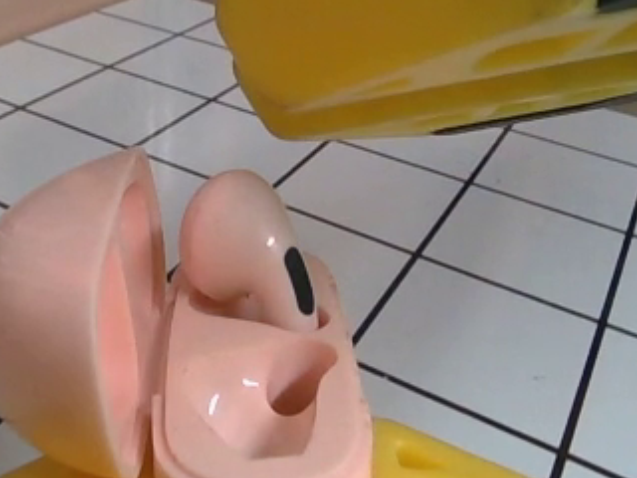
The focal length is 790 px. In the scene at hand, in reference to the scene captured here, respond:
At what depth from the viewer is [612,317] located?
0.424 meters

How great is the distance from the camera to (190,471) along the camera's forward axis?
67 millimetres

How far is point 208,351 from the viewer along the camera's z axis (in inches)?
3.19

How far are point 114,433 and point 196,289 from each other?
0.087 feet

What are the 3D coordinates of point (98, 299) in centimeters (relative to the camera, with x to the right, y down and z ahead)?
(-1.8, 0.5, 6.4)

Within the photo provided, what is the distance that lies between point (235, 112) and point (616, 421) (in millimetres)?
332

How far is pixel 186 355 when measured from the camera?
80mm

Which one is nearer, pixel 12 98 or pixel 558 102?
pixel 558 102

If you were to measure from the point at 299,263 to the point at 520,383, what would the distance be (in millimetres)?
307

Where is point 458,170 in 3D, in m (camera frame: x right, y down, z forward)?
(0.094, -0.047, 0.542)

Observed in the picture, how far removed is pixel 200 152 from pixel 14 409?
0.461m

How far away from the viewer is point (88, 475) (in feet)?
0.239

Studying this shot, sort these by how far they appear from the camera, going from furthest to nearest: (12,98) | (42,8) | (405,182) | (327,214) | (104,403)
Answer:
(42,8) > (12,98) > (405,182) > (327,214) > (104,403)

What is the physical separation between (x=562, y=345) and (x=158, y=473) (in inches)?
14.09

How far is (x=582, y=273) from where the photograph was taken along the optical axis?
1.497 feet

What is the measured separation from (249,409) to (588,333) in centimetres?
36.2

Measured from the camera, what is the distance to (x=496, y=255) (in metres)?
0.459

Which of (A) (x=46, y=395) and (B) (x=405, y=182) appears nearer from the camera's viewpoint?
(A) (x=46, y=395)

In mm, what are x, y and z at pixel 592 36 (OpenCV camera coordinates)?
(25, -19, 74)

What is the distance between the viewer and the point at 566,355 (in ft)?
1.297

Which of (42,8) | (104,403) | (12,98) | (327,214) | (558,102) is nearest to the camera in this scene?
(104,403)

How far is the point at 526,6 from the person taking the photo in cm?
6.4

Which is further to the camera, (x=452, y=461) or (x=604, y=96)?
(x=604, y=96)
